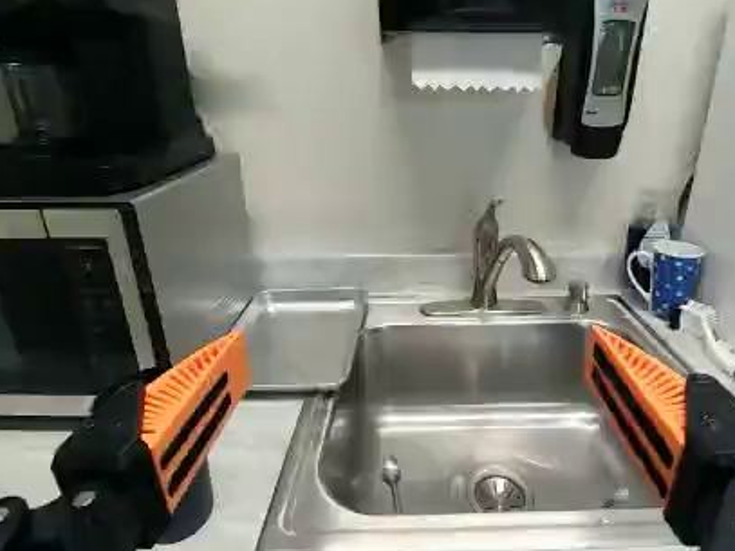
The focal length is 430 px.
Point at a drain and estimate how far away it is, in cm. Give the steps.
Pixel: (495, 494)
Endpoints: (472, 491), (526, 491)
Apparent size = 526 - 472 = 54 px
Actual size ≈ 9.5 cm
Distance from the camera = focal length * actual size / apparent size = 430 * 9.5 / 54 = 75.6 cm
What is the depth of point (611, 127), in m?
0.789
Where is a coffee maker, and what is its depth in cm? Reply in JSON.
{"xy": [74, 105], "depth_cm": 59.5}
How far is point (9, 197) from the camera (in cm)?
49.5
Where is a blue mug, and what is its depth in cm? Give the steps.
Pixel: (676, 261)
Endpoints: (639, 294), (702, 248)
Apparent size = sqrt((702 - 639)^2 + (294 - 248)^2) = 78 px
Actual size ≈ 14.9 cm
Distance from the camera = focal length * actual size / apparent size = 430 * 14.9 / 78 = 82.1 cm
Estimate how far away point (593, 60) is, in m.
0.750
